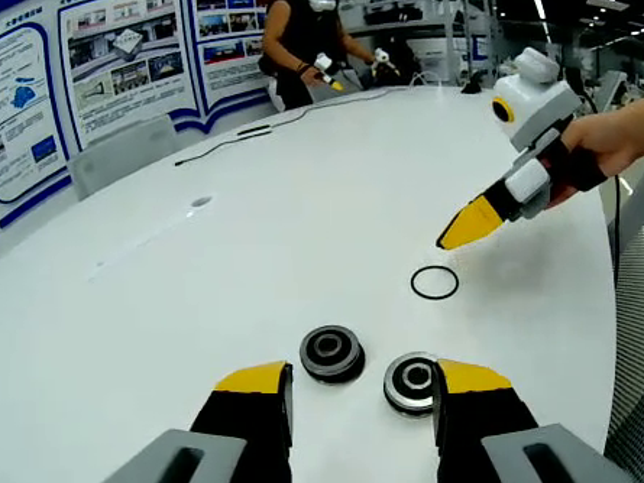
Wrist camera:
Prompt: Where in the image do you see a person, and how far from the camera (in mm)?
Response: (307, 12), 1224 millimetres

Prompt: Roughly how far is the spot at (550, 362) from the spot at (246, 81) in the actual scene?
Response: 2629 millimetres.

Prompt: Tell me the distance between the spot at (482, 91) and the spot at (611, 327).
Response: 1436 millimetres.

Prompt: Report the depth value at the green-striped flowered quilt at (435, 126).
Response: No green-striped flowered quilt in this image.

